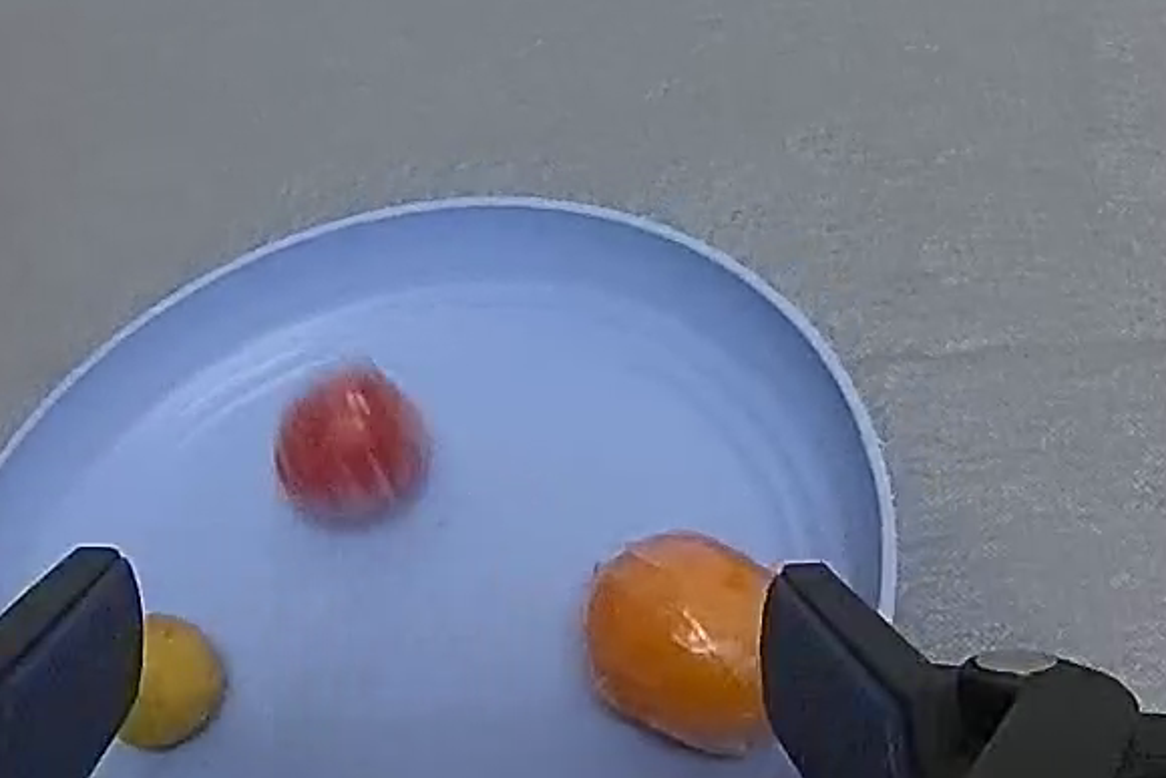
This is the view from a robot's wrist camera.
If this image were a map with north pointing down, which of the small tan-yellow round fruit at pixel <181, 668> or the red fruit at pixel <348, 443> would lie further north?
the small tan-yellow round fruit
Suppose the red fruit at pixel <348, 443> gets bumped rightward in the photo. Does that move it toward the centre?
yes
